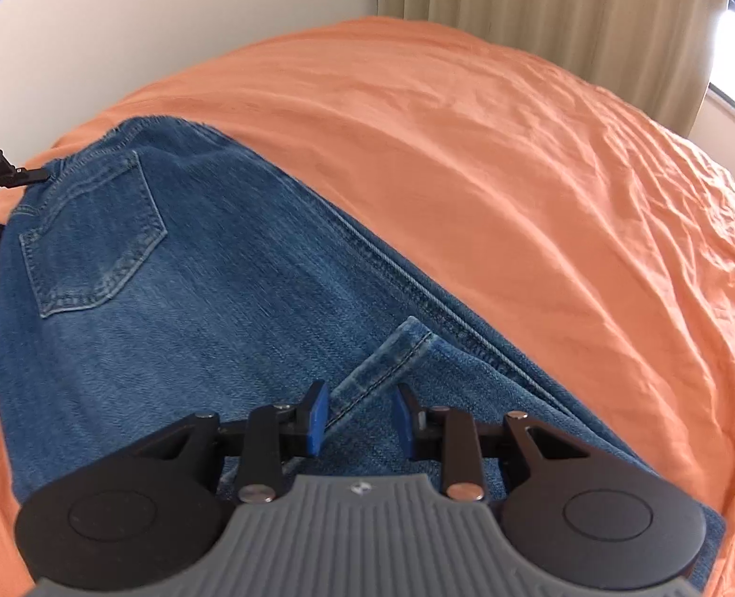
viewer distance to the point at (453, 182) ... 23.8 cm
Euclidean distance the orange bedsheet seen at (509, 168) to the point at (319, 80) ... 26.2 cm
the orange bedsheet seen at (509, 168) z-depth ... 26.1 cm
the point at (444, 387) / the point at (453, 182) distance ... 15.4 cm
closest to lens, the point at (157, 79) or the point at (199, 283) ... the point at (199, 283)
